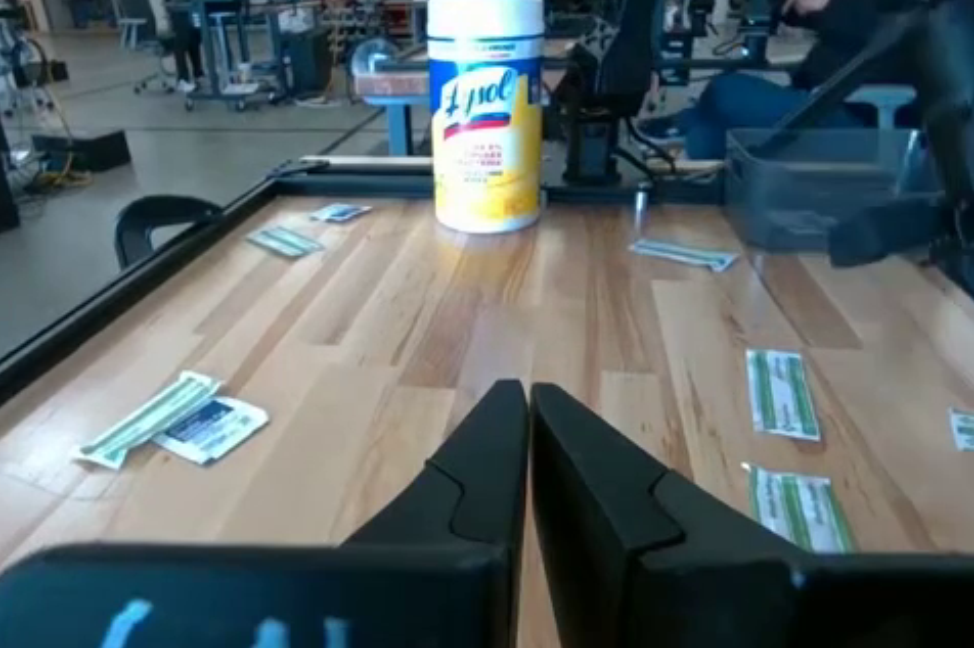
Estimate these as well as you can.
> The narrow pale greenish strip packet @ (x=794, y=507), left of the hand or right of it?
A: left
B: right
B
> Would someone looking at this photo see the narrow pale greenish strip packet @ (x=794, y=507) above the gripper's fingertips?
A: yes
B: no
B
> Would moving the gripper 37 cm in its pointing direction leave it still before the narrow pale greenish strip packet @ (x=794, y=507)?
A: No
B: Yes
A
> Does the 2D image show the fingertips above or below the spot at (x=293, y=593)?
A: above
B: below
A
